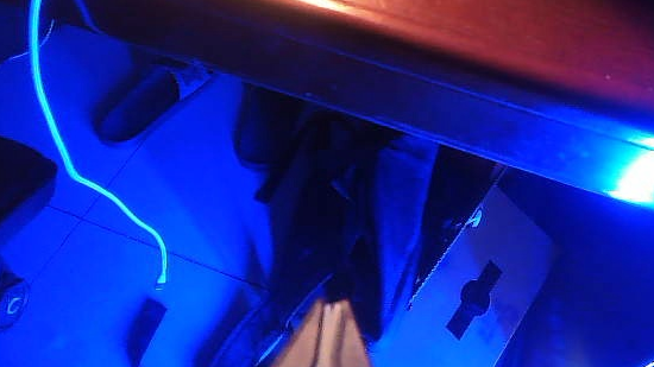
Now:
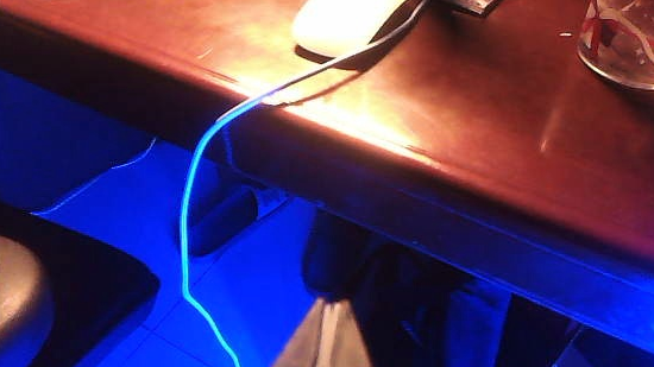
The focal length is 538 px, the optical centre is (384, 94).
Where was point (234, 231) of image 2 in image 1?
[157, 113]
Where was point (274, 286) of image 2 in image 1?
[206, 164]
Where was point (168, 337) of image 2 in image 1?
[100, 222]
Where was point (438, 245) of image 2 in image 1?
[333, 95]
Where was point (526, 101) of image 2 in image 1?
out of view
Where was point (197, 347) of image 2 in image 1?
[132, 228]
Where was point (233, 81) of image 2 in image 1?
out of view
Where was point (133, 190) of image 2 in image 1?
hidden
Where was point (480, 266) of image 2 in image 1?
[381, 113]
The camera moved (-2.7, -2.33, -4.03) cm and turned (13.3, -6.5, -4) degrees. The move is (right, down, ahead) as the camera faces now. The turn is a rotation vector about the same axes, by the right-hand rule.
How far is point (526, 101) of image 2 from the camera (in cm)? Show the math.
Same point in image 1: out of view, so can't triangulate
Depth ≈ 33.8 cm
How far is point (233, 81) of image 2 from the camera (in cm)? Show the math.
Same point in image 1: out of view, so can't triangulate
Depth ≈ 33.2 cm
